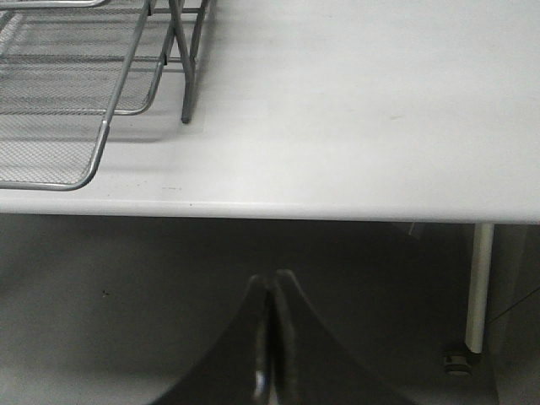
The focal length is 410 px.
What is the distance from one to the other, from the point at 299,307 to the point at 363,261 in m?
1.11

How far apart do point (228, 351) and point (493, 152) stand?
0.46 metres

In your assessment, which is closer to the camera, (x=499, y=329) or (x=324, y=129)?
(x=324, y=129)

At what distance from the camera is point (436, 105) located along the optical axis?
1.605 ft

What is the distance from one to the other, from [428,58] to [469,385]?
0.81 meters

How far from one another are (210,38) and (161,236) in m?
0.69

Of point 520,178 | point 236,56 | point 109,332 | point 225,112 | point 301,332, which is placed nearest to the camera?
point 301,332

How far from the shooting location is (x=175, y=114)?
1.643 ft

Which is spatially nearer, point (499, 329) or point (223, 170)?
point (223, 170)

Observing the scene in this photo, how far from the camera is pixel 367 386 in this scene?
0.06 meters

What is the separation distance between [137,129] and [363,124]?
0.862ft

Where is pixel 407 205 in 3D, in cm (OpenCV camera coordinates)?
(14.1, 1.3, 42.1)

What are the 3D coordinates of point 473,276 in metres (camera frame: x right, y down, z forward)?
(0.450, 0.182, 0.915)

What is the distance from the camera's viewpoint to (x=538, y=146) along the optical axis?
0.45 m

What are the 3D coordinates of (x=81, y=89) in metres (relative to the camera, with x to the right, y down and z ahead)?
(-0.233, -0.130, 0.524)

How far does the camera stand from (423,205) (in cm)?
42.0

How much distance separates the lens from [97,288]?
119.5 centimetres

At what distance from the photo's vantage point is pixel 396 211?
0.42 metres

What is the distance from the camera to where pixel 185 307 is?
114.8 cm

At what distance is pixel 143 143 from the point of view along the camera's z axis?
0.48 metres

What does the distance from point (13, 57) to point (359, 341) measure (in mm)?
951

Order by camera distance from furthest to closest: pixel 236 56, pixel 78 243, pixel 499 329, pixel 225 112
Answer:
pixel 78 243, pixel 499 329, pixel 236 56, pixel 225 112

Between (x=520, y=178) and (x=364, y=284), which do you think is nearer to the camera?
(x=520, y=178)
